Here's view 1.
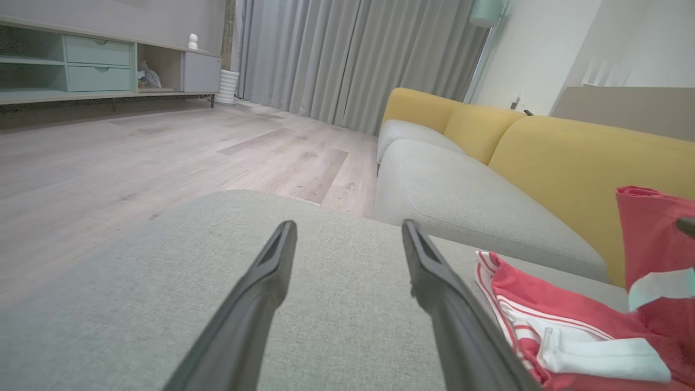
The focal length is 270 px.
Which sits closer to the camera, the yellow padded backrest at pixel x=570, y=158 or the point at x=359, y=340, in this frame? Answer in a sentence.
That's the point at x=359, y=340.
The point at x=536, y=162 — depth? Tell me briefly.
Roughly 113.4 centimeters.
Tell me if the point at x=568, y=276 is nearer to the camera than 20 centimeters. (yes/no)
no
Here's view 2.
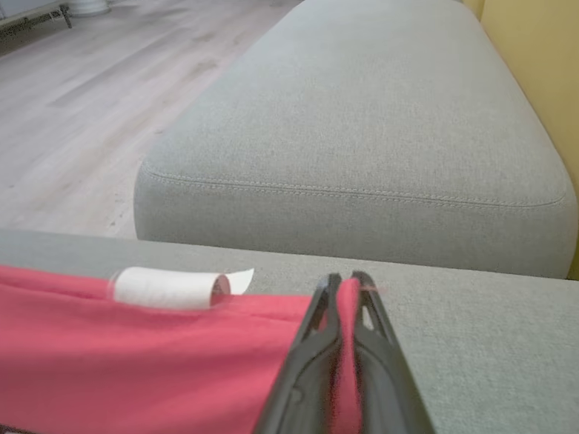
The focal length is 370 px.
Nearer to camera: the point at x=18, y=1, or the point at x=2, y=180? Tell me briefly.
The point at x=2, y=180.
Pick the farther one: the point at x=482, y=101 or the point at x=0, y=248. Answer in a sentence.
The point at x=482, y=101 sits farther back.
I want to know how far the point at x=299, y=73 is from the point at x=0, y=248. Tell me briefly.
roughly 44.8 centimeters
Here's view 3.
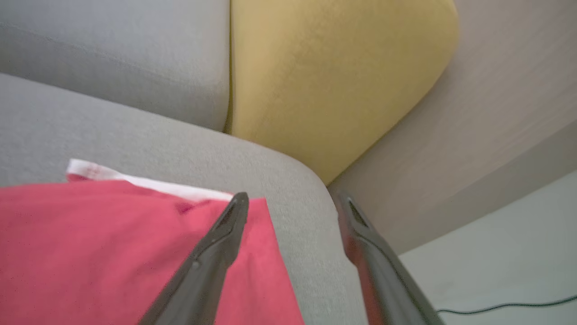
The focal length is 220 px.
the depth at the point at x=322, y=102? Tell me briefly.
Maybe 38.9 centimeters.
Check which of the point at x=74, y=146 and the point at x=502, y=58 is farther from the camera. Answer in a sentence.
It would be the point at x=502, y=58.
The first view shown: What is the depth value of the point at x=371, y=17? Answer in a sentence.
I'd say 312.2 centimeters.
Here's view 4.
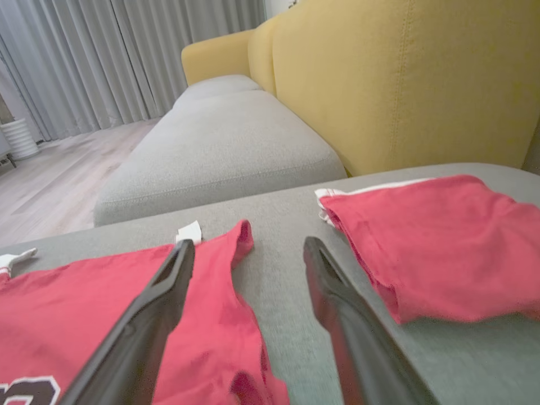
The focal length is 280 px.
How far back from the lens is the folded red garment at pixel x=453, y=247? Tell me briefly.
18.7 centimeters or so.
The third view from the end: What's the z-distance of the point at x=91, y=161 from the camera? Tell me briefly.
Maybe 119.8 centimeters.
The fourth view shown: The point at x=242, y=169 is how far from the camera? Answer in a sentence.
It's roughly 56.4 centimeters from the lens.
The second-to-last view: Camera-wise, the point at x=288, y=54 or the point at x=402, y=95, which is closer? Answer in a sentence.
Pretty sure it's the point at x=288, y=54.
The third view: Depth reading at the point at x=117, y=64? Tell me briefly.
Roughly 35.1 centimeters.
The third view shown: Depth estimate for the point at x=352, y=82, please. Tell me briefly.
Approximately 36.8 centimeters.
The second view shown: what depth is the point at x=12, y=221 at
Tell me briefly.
Estimated at 98.2 centimeters.
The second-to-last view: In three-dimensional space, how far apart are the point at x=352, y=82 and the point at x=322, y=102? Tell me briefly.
About 5.8 centimeters apart.
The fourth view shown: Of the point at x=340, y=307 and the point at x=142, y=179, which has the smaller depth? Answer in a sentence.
The point at x=340, y=307 is nearer the lens.
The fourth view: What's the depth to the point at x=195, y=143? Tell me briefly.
Around 67.8 centimeters.
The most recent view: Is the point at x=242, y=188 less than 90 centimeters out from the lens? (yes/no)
yes
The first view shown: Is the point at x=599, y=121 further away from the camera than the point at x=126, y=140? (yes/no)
no
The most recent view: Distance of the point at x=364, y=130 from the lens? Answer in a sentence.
The camera is 57.0 centimeters from the point at x=364, y=130.
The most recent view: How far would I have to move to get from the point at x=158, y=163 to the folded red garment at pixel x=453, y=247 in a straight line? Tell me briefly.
Just about 58.0 centimeters.
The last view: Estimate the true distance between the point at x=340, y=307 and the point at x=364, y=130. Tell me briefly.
54.7 centimeters
